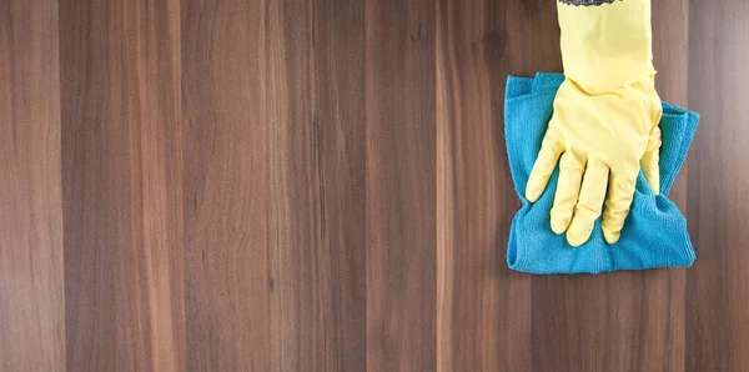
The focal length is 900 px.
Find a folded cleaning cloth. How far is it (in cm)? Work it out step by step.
Pixel: (642, 222)
Opposite edges: (504, 127), (689, 265)
Span in pixels = sqrt((689 - 504)**2 + (265 - 127)**2) = 231 px
Real span ~ 22.0 cm
Depth = focal length * real span / span in pixels = 900 * 22.0 / 231 = 85.7 cm
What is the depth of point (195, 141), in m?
0.87
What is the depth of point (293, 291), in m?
0.88
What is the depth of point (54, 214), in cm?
86.6
